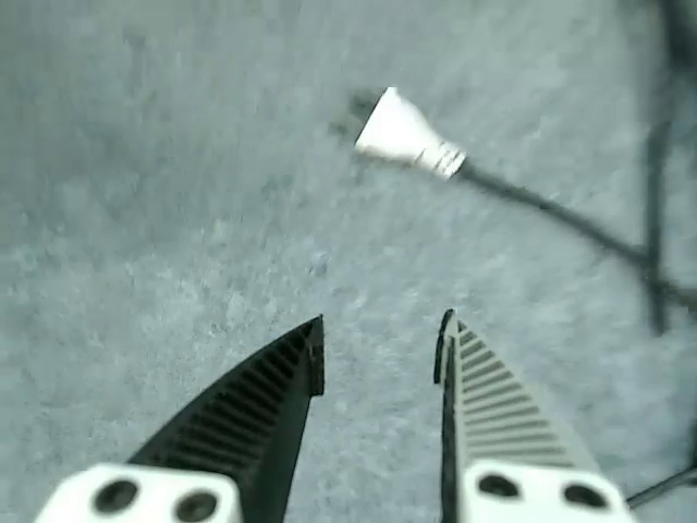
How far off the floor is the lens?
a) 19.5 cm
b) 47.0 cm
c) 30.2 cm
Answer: a) 19.5 cm
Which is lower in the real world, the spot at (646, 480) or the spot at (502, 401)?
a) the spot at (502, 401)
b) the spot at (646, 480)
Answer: b) the spot at (646, 480)
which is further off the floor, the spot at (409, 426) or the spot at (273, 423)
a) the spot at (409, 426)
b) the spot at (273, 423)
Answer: b) the spot at (273, 423)
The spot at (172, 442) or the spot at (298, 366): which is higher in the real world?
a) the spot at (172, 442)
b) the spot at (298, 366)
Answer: a) the spot at (172, 442)
